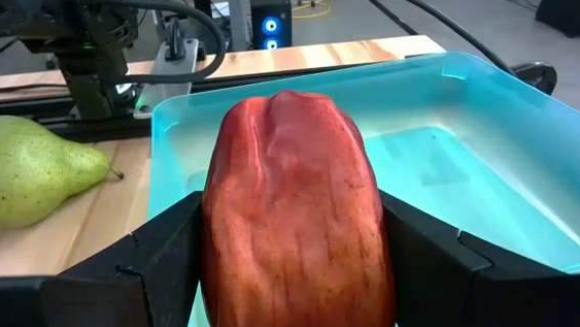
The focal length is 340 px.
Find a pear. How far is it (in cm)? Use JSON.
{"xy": [25, 178], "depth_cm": 21.6}
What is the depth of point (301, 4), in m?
3.327
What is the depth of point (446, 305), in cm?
6.6
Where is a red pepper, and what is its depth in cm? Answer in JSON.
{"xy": [291, 216], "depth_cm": 7.9}
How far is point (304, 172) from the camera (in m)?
0.081
